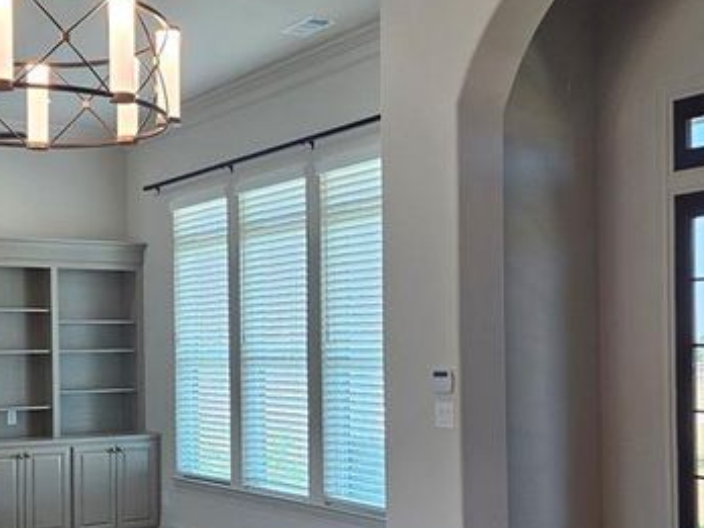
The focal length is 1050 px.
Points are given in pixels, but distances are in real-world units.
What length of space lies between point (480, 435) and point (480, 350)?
1.23ft

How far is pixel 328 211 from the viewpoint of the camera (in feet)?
21.9

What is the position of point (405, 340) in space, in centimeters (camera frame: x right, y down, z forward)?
(24, 37, 498)

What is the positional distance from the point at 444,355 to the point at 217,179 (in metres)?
3.50

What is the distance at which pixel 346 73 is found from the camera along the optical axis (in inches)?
263

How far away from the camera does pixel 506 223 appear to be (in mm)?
5436

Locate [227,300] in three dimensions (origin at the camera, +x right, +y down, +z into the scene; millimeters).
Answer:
(-915, 269, 7643)

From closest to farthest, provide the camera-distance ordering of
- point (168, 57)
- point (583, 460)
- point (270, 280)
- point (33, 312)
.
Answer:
point (168, 57) < point (583, 460) < point (270, 280) < point (33, 312)

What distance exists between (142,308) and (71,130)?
1.60 metres

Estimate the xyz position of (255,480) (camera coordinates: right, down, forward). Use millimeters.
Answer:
(-680, 1532, 7310)

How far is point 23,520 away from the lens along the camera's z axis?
25.5 feet

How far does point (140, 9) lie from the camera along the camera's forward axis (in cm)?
363

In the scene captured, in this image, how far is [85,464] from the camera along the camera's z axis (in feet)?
26.7

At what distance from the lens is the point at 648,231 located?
5495 millimetres

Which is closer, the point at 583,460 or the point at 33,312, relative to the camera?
the point at 583,460

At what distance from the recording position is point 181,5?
5870mm

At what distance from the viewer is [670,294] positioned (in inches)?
212

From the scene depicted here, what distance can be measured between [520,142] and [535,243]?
1.69ft

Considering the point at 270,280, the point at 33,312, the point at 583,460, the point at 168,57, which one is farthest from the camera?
the point at 33,312

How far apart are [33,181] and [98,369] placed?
1688 mm

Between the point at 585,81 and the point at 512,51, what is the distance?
43.7 inches

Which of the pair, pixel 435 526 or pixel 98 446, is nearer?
pixel 435 526

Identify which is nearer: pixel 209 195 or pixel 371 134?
pixel 371 134
